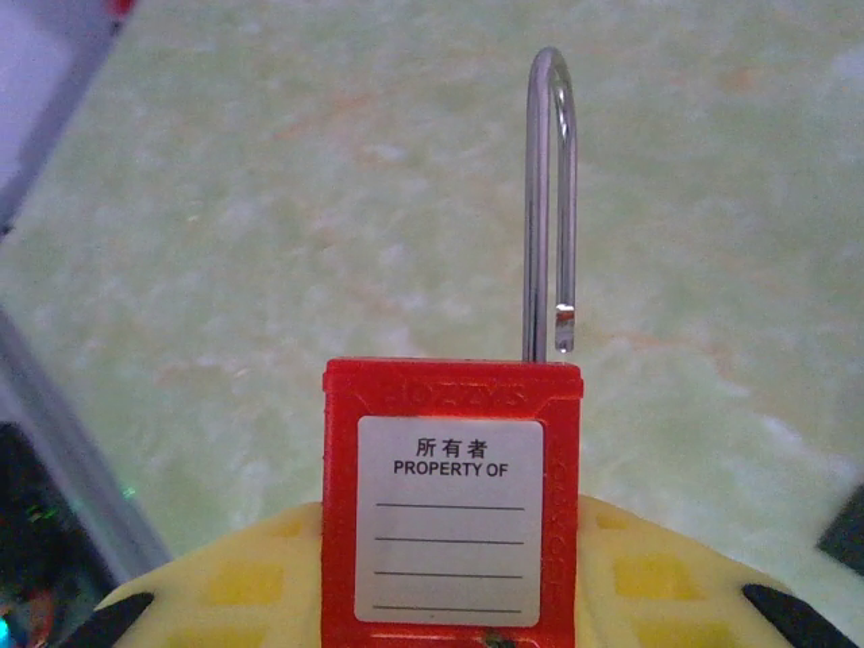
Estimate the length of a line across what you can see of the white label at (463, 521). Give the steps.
Actual size ≈ 2.7 cm
Opposite edges: (358, 518), (540, 524)
Size in pixels = √((540 − 358)² + (524 − 518)²) = 182 px
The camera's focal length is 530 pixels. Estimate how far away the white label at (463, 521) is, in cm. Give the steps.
Depth = focal length × actual size ÷ size in pixels = 530 × 2.7 ÷ 182 = 7.9 cm
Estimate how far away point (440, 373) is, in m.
0.080
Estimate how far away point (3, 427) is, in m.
0.399
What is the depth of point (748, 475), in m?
0.202
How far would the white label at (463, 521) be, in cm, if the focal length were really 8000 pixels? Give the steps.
Depth = focal length × actual size ÷ size in pixels = 8000 × 2.7 ÷ 182 = 118.7 cm
